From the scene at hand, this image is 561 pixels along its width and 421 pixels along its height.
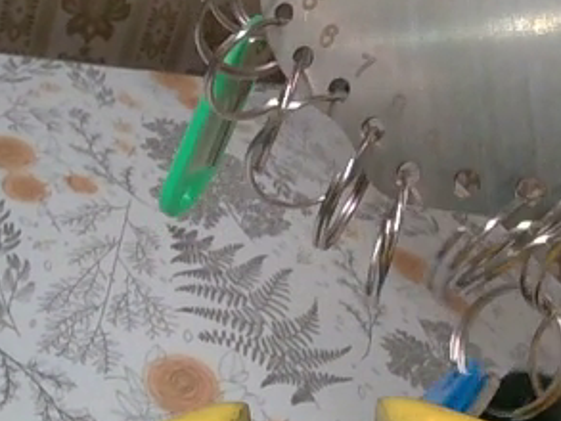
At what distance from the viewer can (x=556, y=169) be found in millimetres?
105

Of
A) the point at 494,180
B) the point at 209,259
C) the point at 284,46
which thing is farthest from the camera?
the point at 209,259

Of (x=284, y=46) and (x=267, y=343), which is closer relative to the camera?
(x=284, y=46)

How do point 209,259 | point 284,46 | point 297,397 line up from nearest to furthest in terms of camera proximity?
point 284,46 → point 297,397 → point 209,259

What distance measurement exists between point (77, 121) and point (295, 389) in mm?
278

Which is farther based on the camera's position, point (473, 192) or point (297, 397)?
point (297, 397)

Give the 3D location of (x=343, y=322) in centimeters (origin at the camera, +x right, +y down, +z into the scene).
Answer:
(4.2, 7.2, 49.6)

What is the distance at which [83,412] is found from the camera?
36.7 centimetres

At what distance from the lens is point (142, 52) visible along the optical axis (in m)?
0.777

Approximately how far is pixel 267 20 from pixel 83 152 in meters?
0.437

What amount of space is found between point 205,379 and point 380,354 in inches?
4.91

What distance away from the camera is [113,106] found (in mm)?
614

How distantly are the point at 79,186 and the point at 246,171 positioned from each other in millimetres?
146

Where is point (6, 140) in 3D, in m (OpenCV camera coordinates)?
(-0.190, -0.049, 0.522)

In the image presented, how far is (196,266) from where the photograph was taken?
485 millimetres

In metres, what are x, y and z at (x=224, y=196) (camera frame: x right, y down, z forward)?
(-0.041, -0.011, 0.566)

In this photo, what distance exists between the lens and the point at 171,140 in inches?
23.79

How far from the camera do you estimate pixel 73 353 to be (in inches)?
15.51

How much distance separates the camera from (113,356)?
40.1 cm

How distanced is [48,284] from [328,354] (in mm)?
170

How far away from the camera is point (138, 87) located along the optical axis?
0.660 meters

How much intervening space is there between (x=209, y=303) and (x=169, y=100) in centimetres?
25.6
